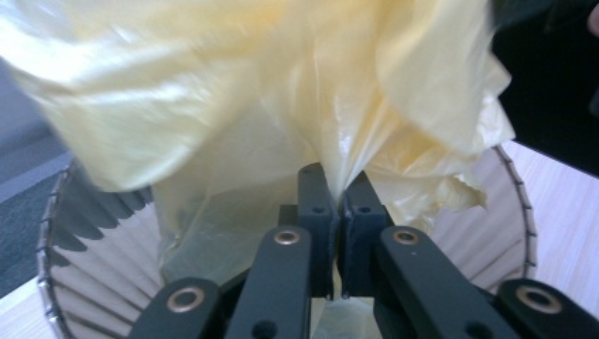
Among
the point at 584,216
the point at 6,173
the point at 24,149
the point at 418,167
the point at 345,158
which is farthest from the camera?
the point at 24,149

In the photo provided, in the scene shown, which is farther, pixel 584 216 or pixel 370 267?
pixel 584 216

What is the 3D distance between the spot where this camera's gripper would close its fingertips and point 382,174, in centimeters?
2.6

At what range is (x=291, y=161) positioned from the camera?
0.383 ft

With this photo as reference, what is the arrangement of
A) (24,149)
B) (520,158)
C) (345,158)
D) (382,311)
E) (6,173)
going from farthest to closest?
1. (24,149)
2. (6,173)
3. (520,158)
4. (345,158)
5. (382,311)

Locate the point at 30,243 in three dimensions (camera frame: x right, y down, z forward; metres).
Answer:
(-0.972, 0.267, 1.097)

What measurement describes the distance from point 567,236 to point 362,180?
458 millimetres

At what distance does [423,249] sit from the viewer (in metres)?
0.07

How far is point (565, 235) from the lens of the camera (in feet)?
1.33

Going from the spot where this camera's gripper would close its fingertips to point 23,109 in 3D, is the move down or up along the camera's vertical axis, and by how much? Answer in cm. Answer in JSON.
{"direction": "up", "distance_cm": 24.0}

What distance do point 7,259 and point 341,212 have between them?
1.44 meters

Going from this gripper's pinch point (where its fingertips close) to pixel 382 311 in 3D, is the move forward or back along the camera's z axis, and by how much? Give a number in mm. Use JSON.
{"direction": "back", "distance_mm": 38}

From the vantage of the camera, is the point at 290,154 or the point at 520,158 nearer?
the point at 290,154

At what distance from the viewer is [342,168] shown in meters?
0.10

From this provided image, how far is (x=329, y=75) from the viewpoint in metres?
0.09

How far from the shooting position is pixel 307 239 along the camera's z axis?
72 mm

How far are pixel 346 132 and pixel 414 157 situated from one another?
0.123ft

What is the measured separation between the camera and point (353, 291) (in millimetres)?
86

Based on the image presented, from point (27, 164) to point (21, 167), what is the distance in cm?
2.3

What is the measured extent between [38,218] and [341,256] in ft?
4.90

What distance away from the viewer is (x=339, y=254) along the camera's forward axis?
0.09 metres

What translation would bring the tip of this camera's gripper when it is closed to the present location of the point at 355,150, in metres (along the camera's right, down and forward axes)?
(0.008, -0.013, -0.017)

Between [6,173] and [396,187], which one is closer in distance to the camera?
[396,187]

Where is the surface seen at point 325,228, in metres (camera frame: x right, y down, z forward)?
(0.007, 0.015, 0.081)

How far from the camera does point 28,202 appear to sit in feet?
3.98

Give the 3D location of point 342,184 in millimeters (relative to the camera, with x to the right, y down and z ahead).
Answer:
(13, 5, 96)

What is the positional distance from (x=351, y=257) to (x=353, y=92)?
49 mm
